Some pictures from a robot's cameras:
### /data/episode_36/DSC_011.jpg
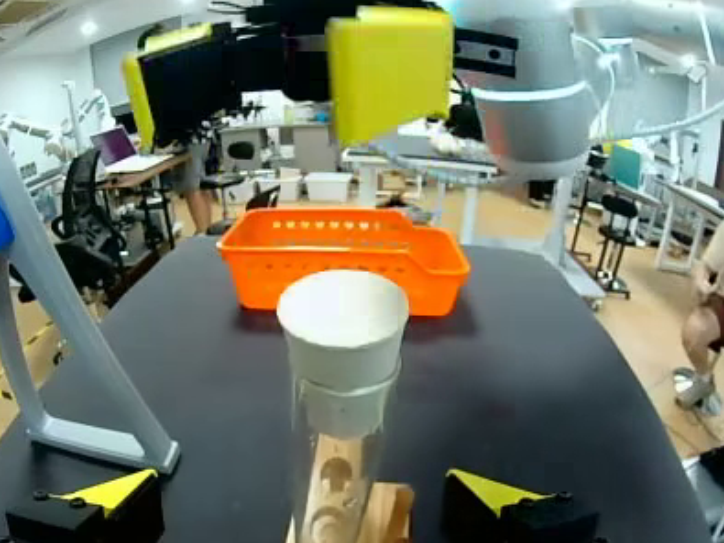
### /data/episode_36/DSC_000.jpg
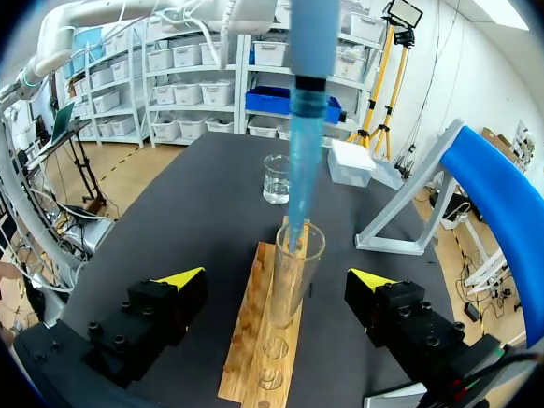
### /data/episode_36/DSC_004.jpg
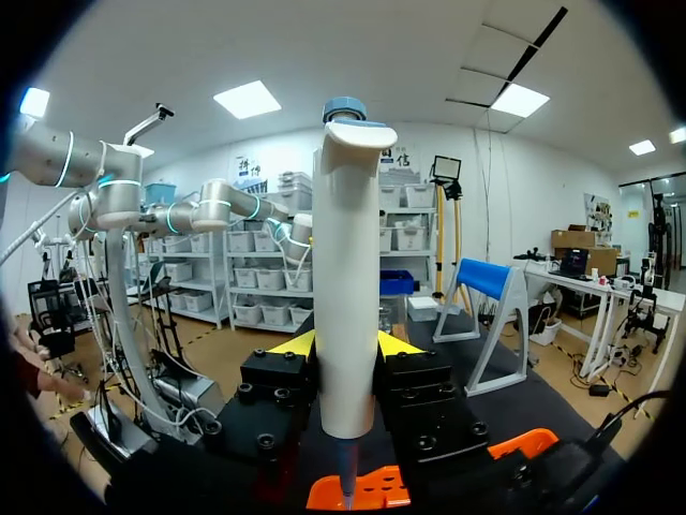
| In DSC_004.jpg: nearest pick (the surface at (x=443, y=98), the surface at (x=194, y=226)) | The surface at (x=194, y=226) |
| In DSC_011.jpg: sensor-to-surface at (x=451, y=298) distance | 45.8 centimeters |
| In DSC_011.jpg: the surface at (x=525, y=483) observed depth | 25.8 centimeters |
